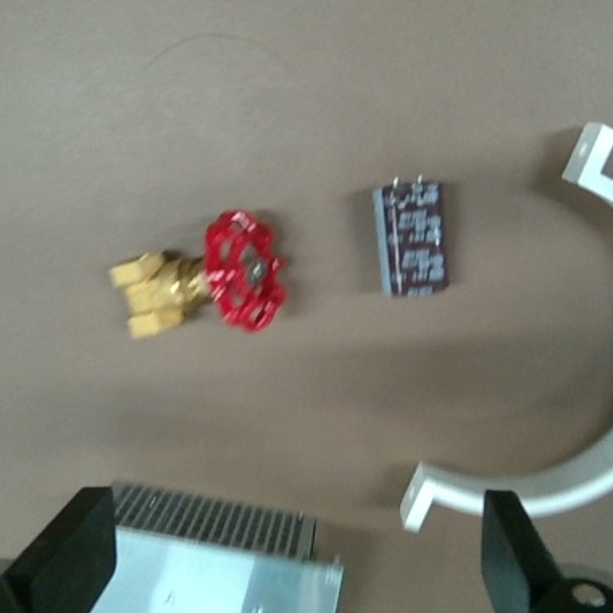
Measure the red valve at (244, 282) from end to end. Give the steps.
Physical span ~ 5.1 cm
Opposite edges: (237, 210), (250, 330)
Apparent span = sqrt((250 - 237)**2 + (330 - 210)**2) = 121 px
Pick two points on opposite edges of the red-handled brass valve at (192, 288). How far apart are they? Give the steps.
Physical span ~ 7.1 cm
Opposite edges: (129, 311), (278, 258)
Apparent span = sqrt((278 - 129)**2 + (311 - 258)**2) = 158 px
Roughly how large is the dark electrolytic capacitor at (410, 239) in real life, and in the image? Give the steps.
Physical span ~ 4.8 cm
Opposite edges: (407, 182), (414, 296)
Apparent span = sqrt((414 - 407)**2 + (296 - 182)**2) = 114 px
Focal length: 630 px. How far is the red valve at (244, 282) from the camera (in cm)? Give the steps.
Distance from the camera = focal length * physical span / apparent span = 630 * 5.1 / 121 = 26.6 cm
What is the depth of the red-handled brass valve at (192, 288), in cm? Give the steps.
Distance from the camera = focal length * physical span / apparent span = 630 * 7.1 / 158 = 28.3 cm
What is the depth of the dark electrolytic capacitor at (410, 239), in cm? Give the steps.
Distance from the camera = focal length * physical span / apparent span = 630 * 4.8 / 114 = 26.5 cm
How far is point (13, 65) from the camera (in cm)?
27.9
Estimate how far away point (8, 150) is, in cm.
28.8
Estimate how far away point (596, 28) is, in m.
0.263
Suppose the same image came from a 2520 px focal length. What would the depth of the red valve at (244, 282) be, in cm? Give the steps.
Distance from the camera = focal length * physical span / apparent span = 2520 * 5.1 / 121 = 106.2 cm
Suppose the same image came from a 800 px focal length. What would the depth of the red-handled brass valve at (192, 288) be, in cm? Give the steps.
Distance from the camera = focal length * physical span / apparent span = 800 * 7.1 / 158 = 35.9 cm
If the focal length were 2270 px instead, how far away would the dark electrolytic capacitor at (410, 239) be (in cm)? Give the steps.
Distance from the camera = focal length * physical span / apparent span = 2270 * 4.8 / 114 = 95.6 cm
